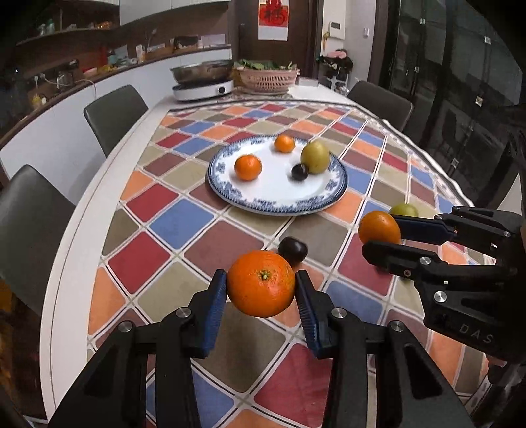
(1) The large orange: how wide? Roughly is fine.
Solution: 38 millimeters
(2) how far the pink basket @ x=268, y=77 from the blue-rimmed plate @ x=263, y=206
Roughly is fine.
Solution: 590 millimeters
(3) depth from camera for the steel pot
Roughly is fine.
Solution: 564 millimeters
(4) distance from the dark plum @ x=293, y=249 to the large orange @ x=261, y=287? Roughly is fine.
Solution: 97 millimeters
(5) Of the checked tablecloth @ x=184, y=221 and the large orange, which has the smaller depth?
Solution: the large orange
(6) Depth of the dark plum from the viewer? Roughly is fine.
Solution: 194 millimeters
